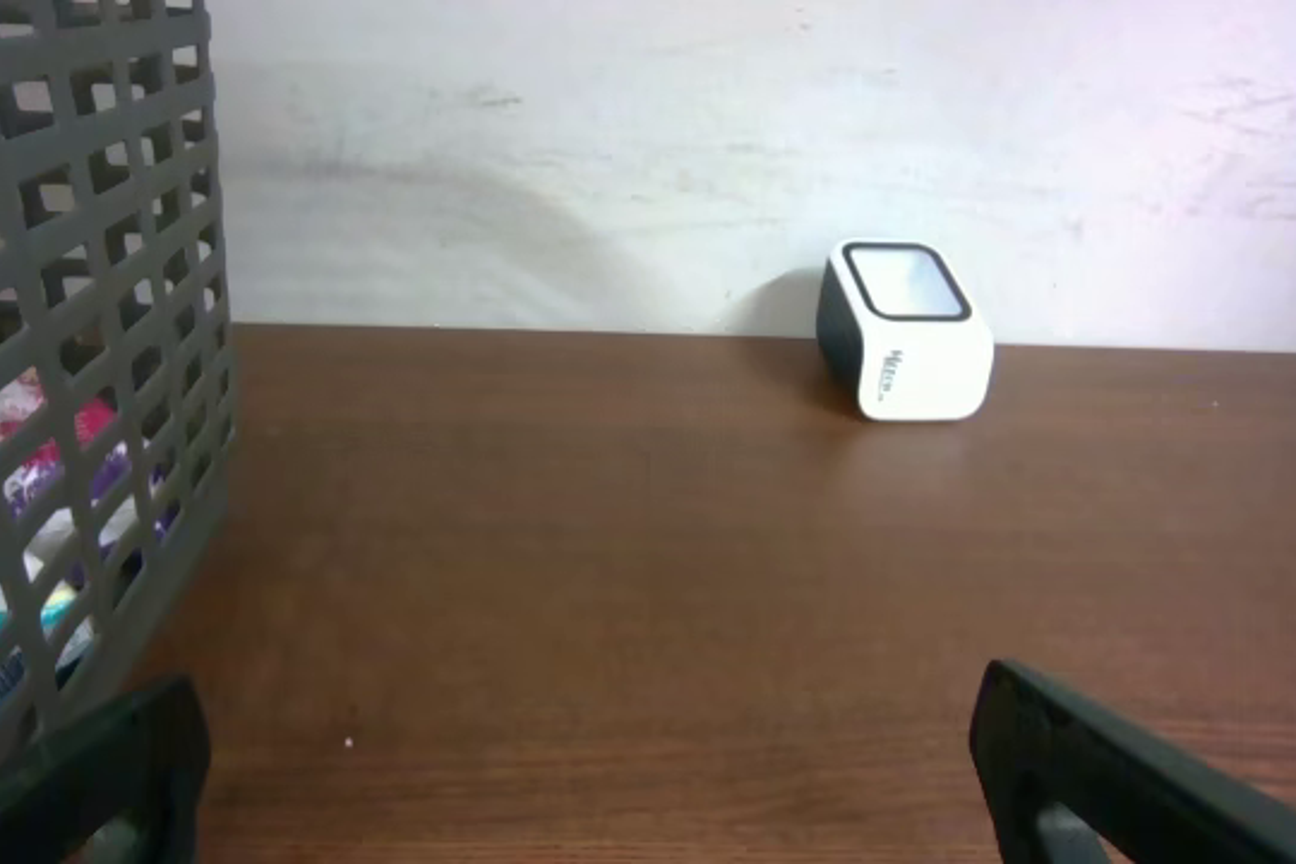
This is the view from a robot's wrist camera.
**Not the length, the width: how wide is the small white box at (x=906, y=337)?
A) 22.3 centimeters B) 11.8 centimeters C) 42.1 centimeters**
B)

